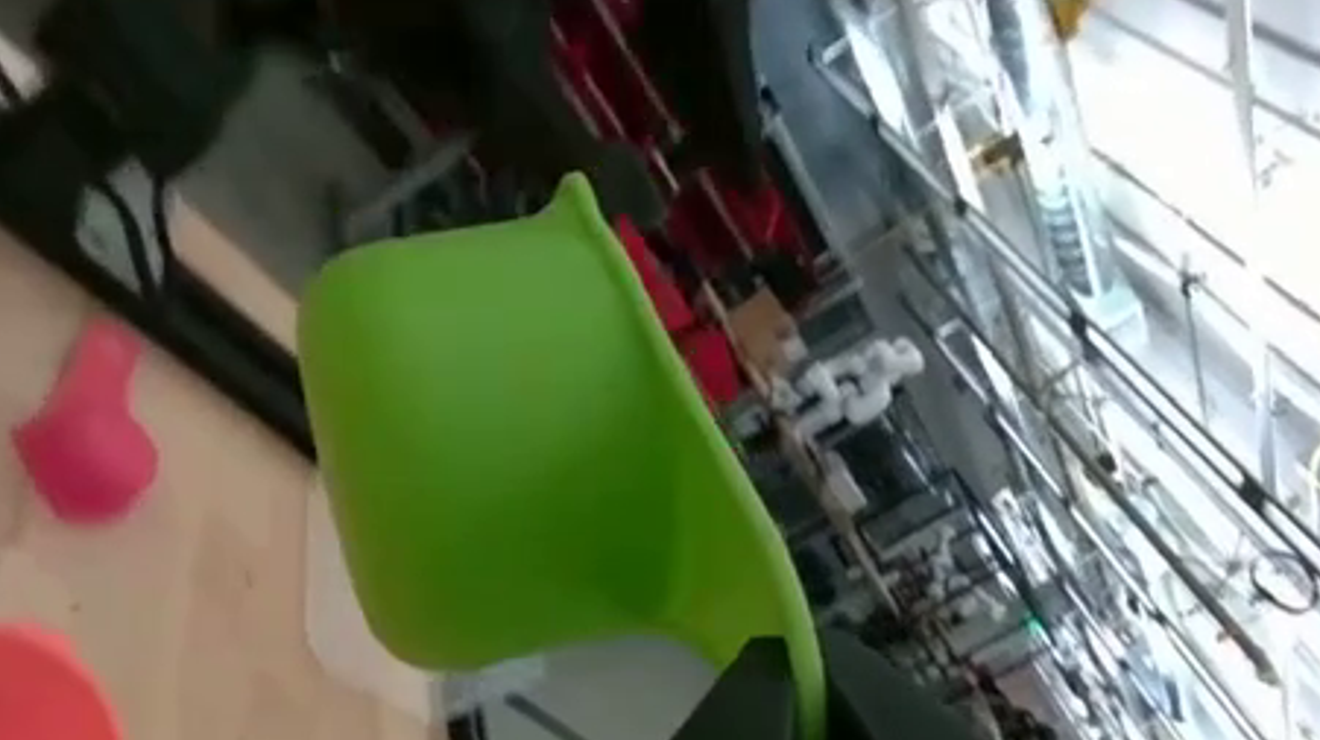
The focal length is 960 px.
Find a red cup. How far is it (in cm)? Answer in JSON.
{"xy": [86, 446], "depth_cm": 43.8}
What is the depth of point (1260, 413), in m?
4.123
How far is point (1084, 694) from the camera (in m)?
5.201
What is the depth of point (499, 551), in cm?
11.6
